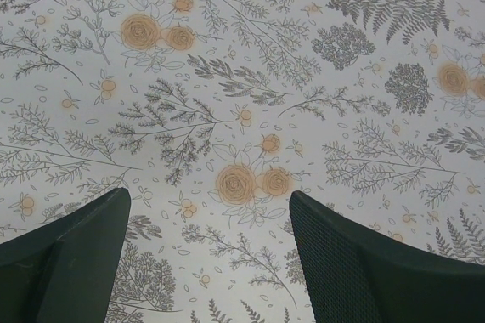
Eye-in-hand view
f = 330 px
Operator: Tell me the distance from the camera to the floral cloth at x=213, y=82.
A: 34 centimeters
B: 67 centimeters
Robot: A
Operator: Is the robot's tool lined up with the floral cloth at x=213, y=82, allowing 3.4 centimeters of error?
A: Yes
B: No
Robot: B
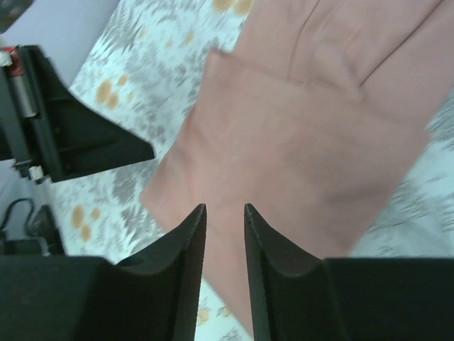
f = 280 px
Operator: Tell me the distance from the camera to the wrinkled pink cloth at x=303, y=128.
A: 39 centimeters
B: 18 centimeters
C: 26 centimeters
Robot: C
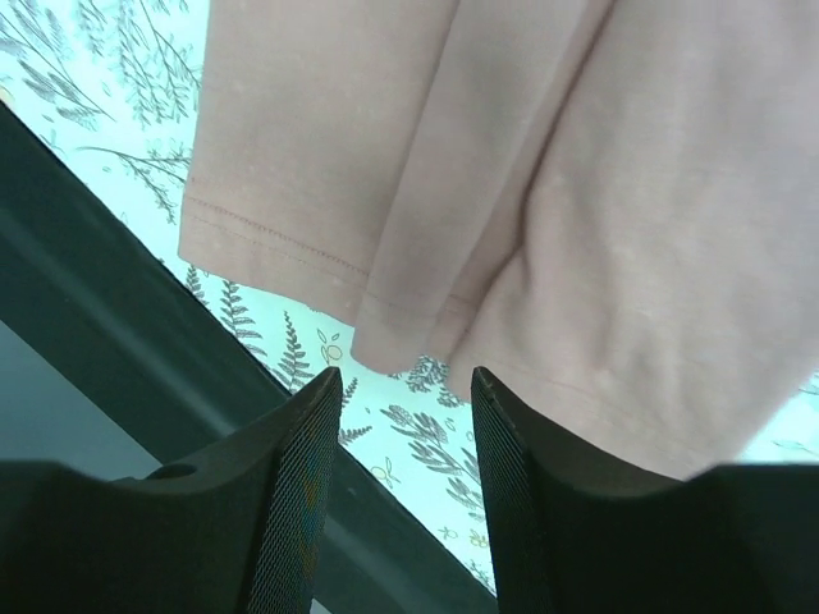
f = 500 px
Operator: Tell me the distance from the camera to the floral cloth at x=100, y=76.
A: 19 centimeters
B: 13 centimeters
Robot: A
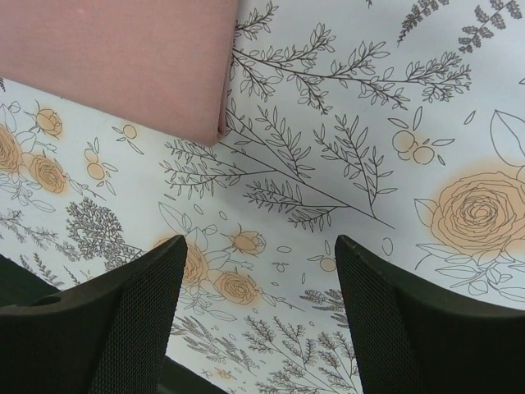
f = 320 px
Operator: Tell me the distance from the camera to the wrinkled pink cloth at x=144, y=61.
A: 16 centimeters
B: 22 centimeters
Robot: A
